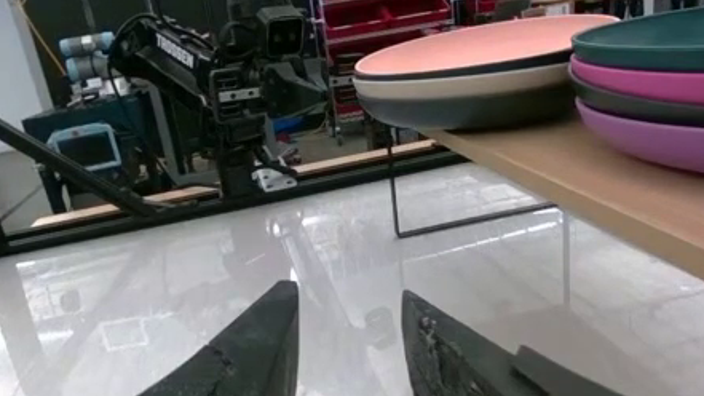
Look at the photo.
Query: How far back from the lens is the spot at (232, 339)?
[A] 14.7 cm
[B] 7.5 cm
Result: B
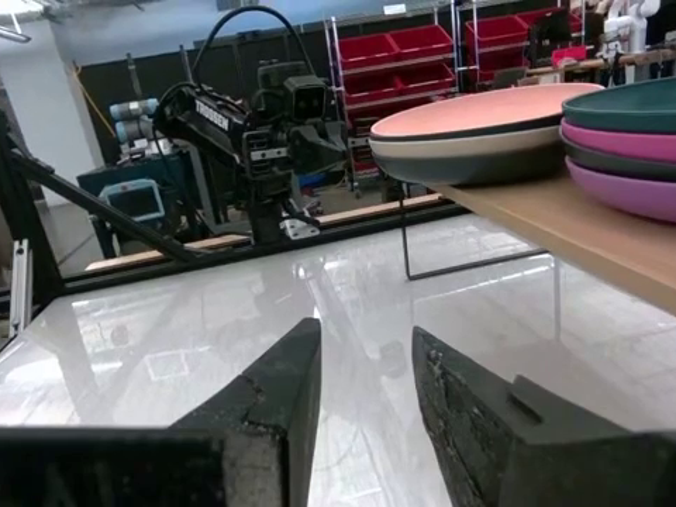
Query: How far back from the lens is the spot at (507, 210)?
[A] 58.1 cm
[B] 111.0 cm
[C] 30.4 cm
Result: C
